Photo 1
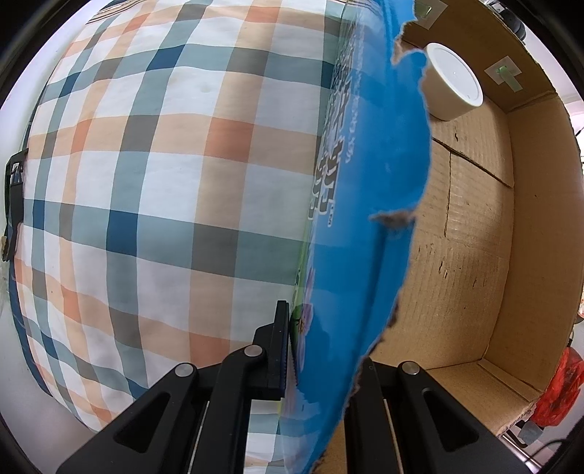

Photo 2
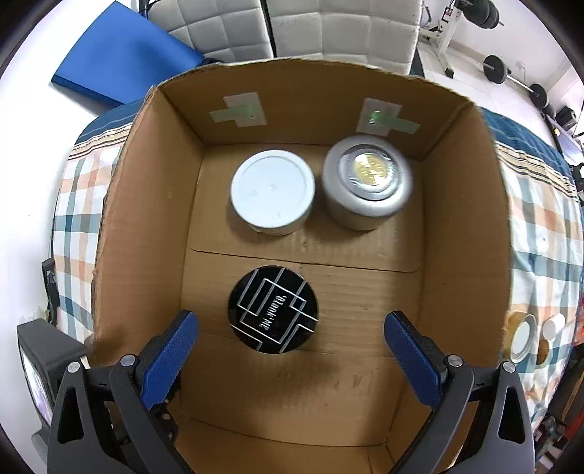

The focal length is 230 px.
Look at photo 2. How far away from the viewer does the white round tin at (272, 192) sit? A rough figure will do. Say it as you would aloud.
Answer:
one hundred ninety-five millimetres
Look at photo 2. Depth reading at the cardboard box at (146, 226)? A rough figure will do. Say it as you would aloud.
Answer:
one hundred seventy-one millimetres
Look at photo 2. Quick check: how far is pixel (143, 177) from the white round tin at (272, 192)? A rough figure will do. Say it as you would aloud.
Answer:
one hundred eighteen millimetres
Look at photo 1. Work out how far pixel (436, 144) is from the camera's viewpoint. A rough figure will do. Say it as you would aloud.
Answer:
two hundred seven millimetres
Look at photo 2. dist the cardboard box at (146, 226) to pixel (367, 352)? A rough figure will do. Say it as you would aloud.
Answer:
two hundred forty-nine millimetres
